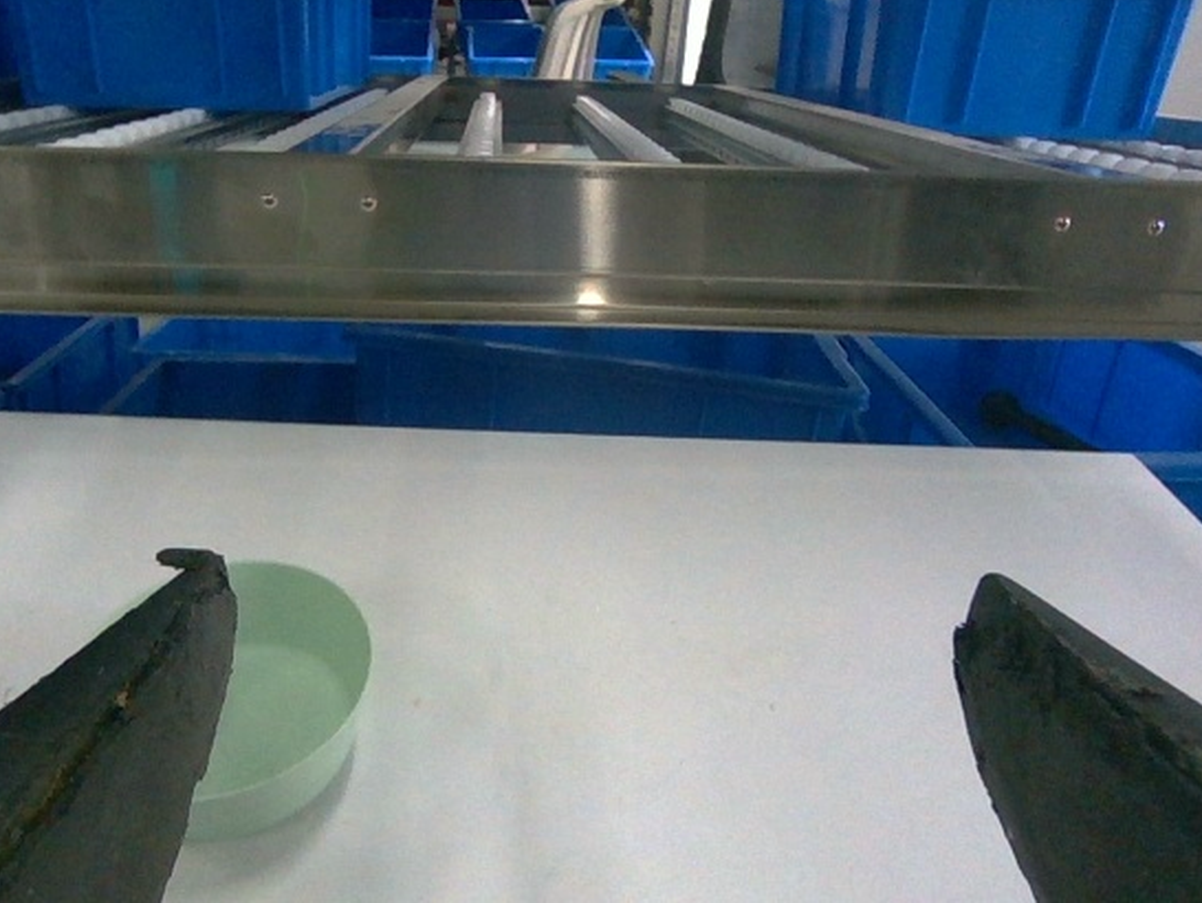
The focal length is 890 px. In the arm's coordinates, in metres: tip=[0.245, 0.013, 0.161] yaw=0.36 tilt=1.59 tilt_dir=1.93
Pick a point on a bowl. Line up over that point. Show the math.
Bowl: at (285, 686)
Going straight down, the gripper lands: below the image
Error right in the image ≈ -0.110 m
Error up in the image ≈ 0.209 m
Image right, in the arm's axes = (cos(yaw), sin(yaw)) = (cos(0.36), sin(0.36)) = (0.936, 0.352)
Image up, in the arm's axes = (-sin(yaw), cos(yaw)) = (-0.352, 0.936)
Move = error right × image right + error up × image up = -0.110 × (0.936, 0.352) + 0.209 × (-0.352, 0.936) = (-0.177, 0.157) m
Goal = tip + move = (0.245, 0.013) + (-0.177, 0.157) = (0.068, 0.170) m
Distance to move = √((-0.177)² + 0.157²) = 0.237 m
Already lined up (within 0.02 m)? 0.237 ≥ 0.02, so no
